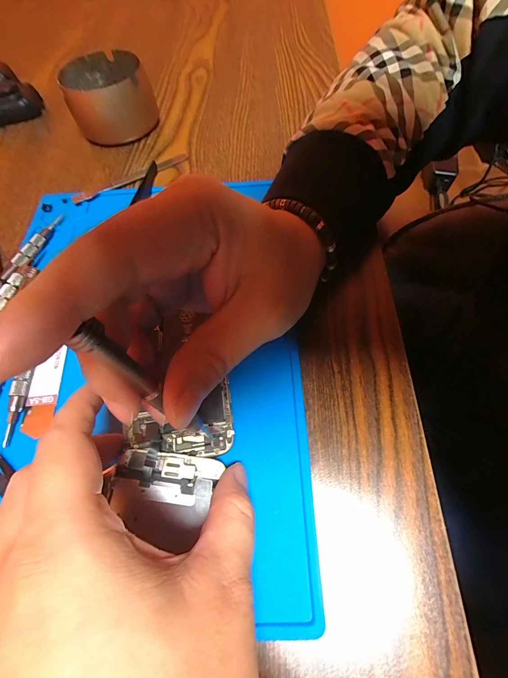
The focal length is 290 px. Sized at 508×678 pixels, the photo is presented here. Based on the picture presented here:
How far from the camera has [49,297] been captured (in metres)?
0.07

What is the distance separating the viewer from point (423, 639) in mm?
138

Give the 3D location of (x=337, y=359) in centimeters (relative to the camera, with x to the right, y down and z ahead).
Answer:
(5.7, 1.4, 20.1)

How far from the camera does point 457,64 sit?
0.22 metres

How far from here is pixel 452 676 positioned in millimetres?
132

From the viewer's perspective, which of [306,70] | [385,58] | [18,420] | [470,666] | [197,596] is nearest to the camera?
[197,596]

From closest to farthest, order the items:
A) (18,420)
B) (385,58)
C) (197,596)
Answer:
(197,596), (18,420), (385,58)

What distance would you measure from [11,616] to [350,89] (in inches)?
12.34

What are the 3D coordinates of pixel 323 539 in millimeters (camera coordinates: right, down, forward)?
(36, 105, 155)

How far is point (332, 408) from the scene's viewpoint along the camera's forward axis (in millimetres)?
186

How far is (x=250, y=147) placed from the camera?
306 millimetres

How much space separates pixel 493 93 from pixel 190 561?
352mm

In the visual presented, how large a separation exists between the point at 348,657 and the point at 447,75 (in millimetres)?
368

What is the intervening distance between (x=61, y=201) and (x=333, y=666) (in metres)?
0.39

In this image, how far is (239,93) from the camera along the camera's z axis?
0.35 metres

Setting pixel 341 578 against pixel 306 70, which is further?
pixel 306 70

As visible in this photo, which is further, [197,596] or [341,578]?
[341,578]

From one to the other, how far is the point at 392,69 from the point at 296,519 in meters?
0.30

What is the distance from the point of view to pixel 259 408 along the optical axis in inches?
7.27

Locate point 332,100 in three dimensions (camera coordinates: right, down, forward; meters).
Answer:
(0.056, -0.170, 0.210)

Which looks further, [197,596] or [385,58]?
[385,58]

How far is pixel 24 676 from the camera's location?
2.83 inches

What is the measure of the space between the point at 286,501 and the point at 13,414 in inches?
6.97
